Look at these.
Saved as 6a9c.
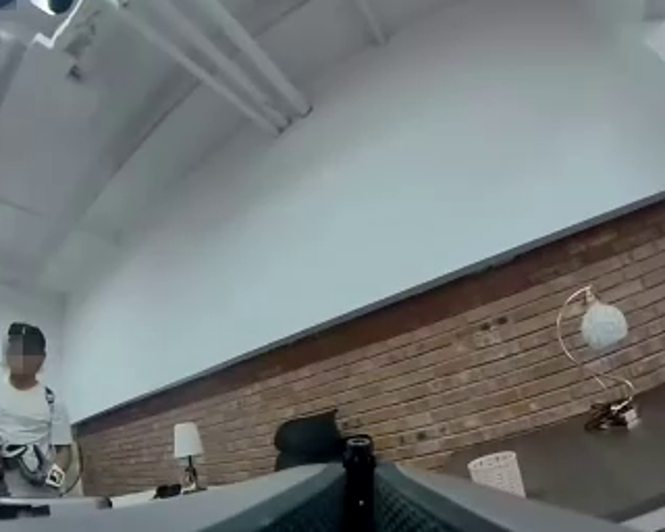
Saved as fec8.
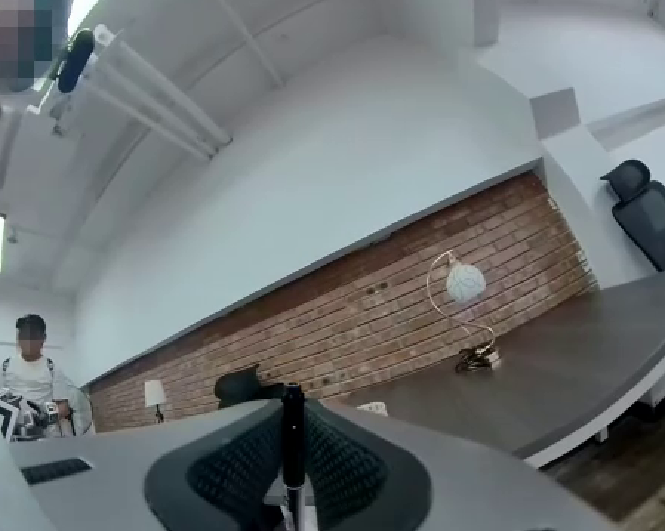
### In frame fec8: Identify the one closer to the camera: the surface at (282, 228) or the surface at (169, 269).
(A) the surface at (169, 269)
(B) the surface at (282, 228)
B

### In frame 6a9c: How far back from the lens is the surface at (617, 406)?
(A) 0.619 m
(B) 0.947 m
A

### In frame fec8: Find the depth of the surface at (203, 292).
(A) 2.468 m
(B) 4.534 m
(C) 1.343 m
C

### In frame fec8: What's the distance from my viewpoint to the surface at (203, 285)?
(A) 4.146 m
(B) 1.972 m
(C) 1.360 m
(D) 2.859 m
C

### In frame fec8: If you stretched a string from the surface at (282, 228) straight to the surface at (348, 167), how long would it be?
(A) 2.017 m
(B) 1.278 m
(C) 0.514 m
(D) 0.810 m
C

